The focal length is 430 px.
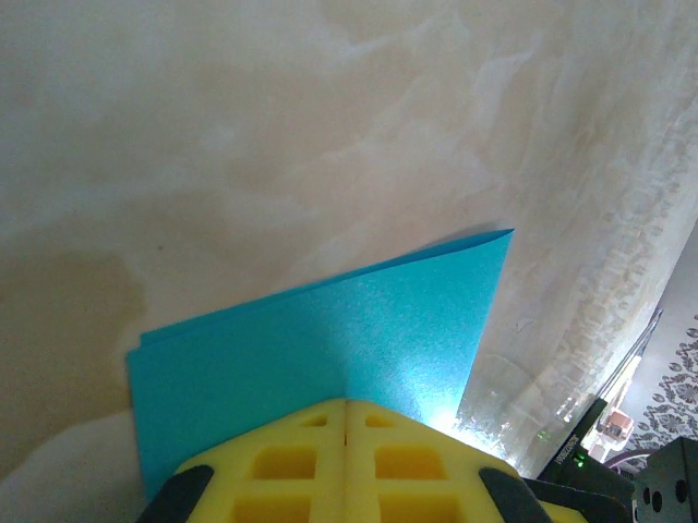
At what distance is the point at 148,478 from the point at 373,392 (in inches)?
1.97

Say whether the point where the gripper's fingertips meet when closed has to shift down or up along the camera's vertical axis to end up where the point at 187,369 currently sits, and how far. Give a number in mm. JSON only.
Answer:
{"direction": "up", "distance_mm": 20}

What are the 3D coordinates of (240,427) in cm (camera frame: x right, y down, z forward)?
(-1.7, 2.8, 7.3)

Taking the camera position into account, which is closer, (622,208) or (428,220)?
(428,220)

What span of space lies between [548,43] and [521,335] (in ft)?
0.36

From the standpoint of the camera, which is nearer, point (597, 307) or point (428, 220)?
point (428, 220)

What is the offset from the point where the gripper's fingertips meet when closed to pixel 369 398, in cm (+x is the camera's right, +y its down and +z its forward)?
(0.5, -0.4, 0.4)

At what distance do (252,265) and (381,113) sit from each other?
0.03 meters

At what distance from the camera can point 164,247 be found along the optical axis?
0.05 meters

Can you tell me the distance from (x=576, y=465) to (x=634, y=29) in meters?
0.38

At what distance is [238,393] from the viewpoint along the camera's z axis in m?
0.07

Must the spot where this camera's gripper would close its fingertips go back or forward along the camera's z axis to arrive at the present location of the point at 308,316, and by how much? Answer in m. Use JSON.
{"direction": "back", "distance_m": 0.021}

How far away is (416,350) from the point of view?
4.11 inches

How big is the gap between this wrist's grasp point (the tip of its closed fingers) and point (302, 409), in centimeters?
1.4

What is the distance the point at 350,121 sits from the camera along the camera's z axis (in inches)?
2.54

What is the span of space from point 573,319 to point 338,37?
213 mm

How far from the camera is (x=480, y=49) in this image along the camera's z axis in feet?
0.26

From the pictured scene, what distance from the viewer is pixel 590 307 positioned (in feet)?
0.80

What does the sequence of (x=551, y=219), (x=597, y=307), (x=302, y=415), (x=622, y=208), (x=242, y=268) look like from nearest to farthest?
1. (x=242, y=268)
2. (x=302, y=415)
3. (x=551, y=219)
4. (x=622, y=208)
5. (x=597, y=307)

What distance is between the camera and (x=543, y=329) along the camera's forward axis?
18.8cm

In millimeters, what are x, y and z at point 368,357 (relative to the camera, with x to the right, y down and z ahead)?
(6, 20, 91)

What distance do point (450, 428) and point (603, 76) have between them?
0.12m

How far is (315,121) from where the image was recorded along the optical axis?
0.197 ft

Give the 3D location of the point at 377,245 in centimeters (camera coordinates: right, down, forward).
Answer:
(0.7, -0.4, 8.1)

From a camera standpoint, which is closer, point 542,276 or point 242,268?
point 242,268

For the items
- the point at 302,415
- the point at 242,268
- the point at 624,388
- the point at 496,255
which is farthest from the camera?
the point at 624,388

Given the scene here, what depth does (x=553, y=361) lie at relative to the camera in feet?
0.74
